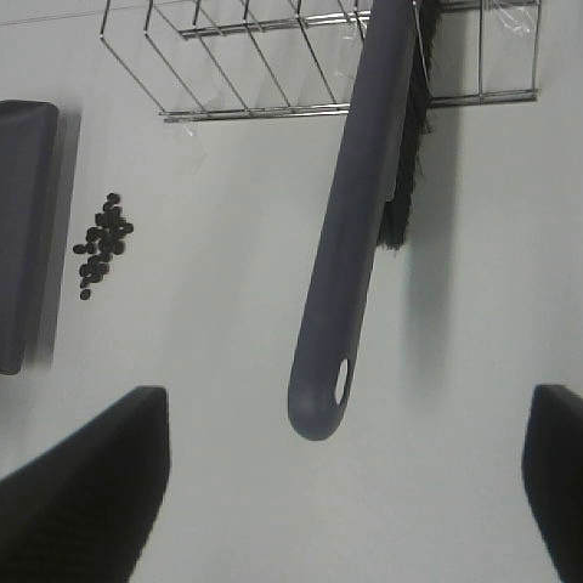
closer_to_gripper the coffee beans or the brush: The brush
